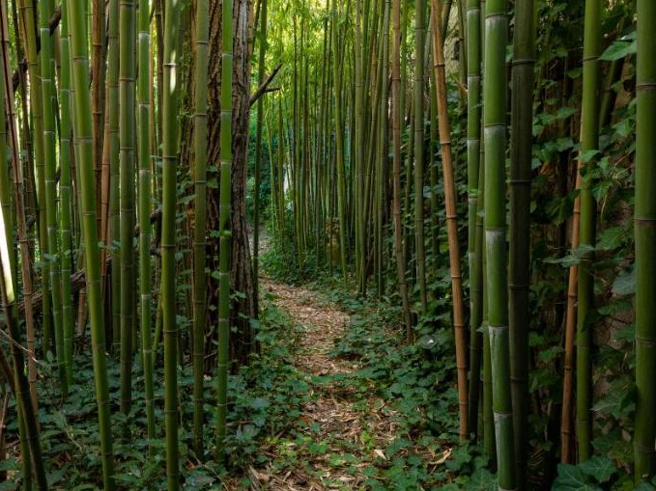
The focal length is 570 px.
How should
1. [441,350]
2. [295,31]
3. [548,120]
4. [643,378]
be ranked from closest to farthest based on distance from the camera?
[643,378] < [548,120] < [441,350] < [295,31]

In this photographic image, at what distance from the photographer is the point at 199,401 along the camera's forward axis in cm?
188

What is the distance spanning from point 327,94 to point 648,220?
4.41 meters

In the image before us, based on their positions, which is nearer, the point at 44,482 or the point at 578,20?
the point at 44,482

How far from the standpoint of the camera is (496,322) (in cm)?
121

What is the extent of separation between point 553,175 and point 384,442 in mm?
1202

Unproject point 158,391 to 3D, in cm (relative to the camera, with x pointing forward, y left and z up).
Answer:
(229, 71, -61)

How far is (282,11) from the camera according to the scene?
5.16 m

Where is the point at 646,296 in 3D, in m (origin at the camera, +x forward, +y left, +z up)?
(1.02, -0.51, -0.08)

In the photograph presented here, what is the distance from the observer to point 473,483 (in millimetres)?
1756

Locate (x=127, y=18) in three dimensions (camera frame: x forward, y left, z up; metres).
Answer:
(1.44, 0.54, 0.61)

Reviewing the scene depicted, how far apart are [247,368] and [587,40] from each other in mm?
2028

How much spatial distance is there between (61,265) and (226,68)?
0.94 m

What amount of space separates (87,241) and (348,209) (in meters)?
3.81

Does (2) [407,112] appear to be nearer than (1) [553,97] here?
No

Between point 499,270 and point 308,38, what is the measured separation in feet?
17.2

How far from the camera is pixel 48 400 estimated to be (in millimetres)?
2124

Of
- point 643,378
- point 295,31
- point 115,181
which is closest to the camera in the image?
point 643,378

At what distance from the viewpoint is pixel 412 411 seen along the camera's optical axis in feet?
7.88

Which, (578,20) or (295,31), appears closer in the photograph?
(578,20)

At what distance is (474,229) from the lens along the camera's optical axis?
6.31ft

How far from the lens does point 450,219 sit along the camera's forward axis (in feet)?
7.11

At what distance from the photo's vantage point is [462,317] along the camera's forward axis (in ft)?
6.93
